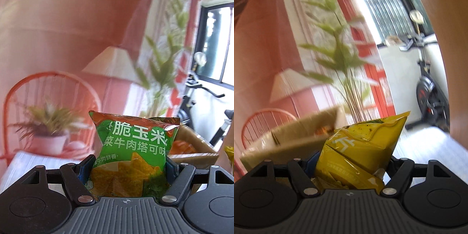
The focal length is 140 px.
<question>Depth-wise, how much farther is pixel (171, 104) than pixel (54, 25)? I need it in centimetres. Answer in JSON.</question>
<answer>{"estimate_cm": 40.1}</answer>
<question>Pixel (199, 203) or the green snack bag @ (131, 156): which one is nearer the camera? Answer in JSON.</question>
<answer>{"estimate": "pixel (199, 203)"}</answer>
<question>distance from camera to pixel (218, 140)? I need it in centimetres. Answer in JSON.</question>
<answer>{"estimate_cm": 94.7}</answer>
